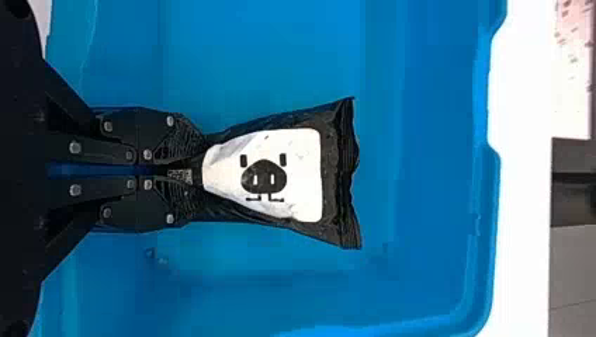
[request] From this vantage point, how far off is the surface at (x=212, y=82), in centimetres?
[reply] 19.5 cm
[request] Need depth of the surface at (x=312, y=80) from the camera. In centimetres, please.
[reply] 21.2 cm
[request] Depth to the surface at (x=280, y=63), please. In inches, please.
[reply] 8.1 in
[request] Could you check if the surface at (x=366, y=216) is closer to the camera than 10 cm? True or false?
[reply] false
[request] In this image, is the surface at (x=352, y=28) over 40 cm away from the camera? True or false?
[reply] false
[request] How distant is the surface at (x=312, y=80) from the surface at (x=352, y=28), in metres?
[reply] 0.050 m
